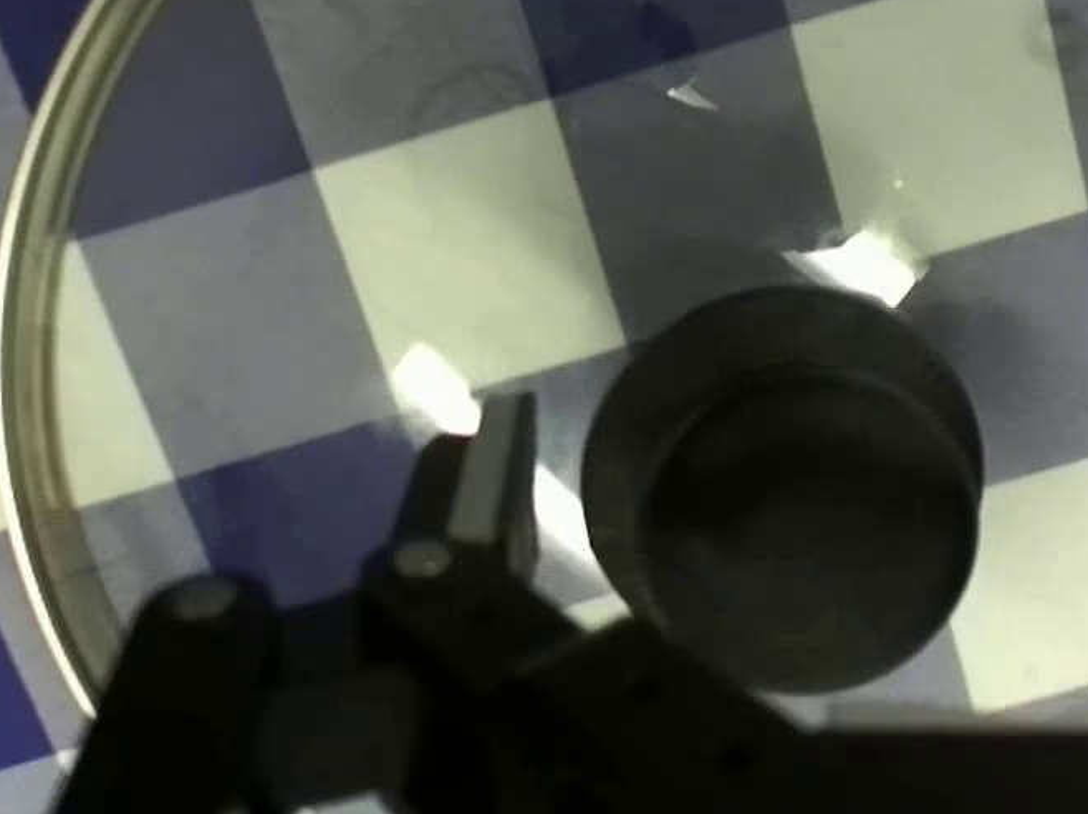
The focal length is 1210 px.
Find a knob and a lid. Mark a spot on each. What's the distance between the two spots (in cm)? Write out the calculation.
Knob: pixel (790, 497), depth ≈ 14.9 cm
Lid: pixel (716, 186), depth ≈ 19.7 cm
Gap in the image plane ≈ 4.3 cm
Depth gap = 19.7 - 14.9 = 4.8 cm
Straight-line distance = sqrt(gap in the image plane^2 + depth gap^2) = sqrt(4.3^2 + 4.8^2) = 6.4 cm
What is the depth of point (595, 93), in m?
0.193
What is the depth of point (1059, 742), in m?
0.097
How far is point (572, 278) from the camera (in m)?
0.200
